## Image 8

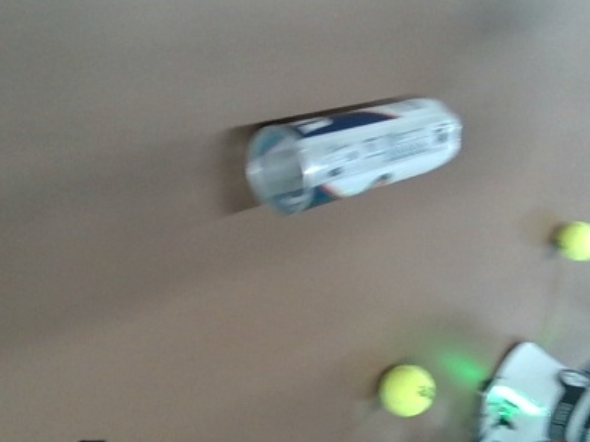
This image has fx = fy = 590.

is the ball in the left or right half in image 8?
Right.
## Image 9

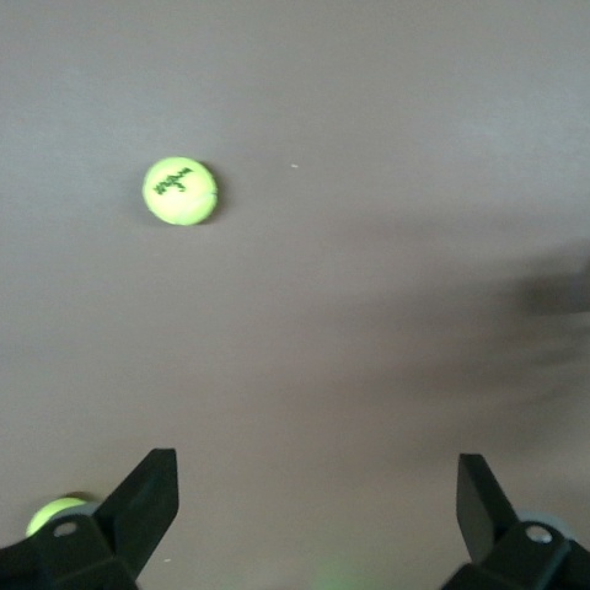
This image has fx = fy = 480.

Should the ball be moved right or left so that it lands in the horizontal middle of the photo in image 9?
Right.
